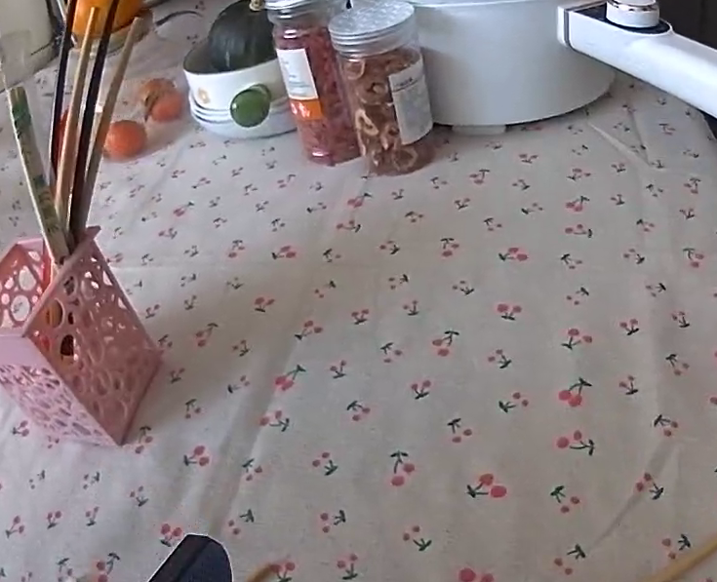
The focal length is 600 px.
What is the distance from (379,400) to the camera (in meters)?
0.30

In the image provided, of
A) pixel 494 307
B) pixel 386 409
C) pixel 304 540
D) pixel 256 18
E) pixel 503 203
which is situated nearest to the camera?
pixel 304 540

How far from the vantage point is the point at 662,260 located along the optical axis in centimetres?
32.4

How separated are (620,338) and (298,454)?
0.18 meters

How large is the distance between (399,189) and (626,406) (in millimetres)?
231

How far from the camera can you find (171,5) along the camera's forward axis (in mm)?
636

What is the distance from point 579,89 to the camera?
0.43 meters

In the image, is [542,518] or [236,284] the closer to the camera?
[542,518]

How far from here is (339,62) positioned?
0.40 meters

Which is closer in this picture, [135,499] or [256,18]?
[135,499]

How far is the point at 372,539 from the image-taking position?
246 mm

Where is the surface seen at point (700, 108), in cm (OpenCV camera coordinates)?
(19.5, -11.5, 30.4)

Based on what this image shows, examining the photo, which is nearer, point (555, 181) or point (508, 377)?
point (508, 377)

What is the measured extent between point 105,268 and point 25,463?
13.7 cm

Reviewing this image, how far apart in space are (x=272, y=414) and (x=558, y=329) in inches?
6.22

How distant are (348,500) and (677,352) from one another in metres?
0.18

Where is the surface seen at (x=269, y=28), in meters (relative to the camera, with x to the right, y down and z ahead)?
(-0.086, -0.230, 0.492)

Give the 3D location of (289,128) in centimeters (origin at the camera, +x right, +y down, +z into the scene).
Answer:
(-6.5, -14.3, 51.8)

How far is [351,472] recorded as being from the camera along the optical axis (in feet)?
0.90

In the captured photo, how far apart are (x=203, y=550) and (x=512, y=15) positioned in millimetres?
383

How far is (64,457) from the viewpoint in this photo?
32.4 centimetres

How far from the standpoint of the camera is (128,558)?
0.872ft

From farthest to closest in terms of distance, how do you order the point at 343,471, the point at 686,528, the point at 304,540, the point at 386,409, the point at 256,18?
the point at 256,18 > the point at 386,409 > the point at 343,471 > the point at 304,540 > the point at 686,528
